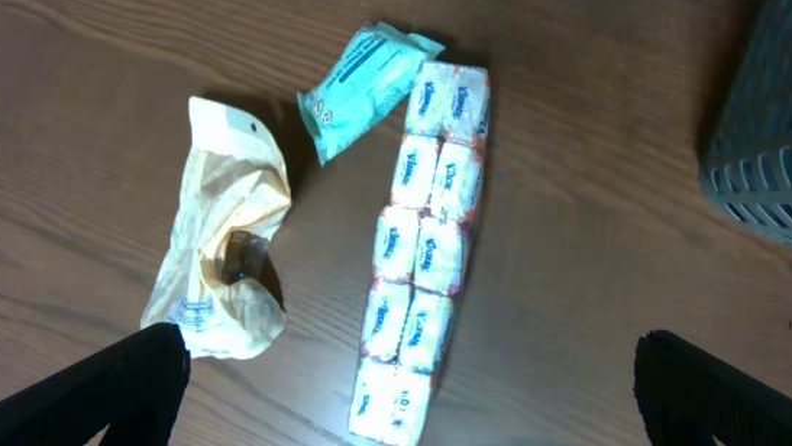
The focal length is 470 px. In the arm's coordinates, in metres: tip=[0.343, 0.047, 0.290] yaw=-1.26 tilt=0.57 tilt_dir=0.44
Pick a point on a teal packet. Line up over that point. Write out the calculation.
Teal packet: pixel (367, 86)
Where the gripper would land: (436, 268)
Error right in the image ≈ -0.055 m
Error up in the image ≈ 0.139 m
Image right, in the arm's axes = (cos(yaw), sin(yaw)) = (cos(-1.26), sin(-1.26)) = (0.306, -0.952)
Image up, in the arm's axes = (-sin(yaw), cos(yaw)) = (0.952, 0.306)
Move = error right × image right + error up × image up = -0.055 × (0.306, -0.952) + 0.139 × (0.952, 0.306) = (0.115, 0.095) m
Goal = tip + move = (0.343, 0.047) + (0.115, 0.095) = (0.458, 0.142) m
Distance to move = √(0.115² + 0.095²) = 0.149 m
Lined up already (within 0.02 m)? 0.149 ≥ 0.02, so no
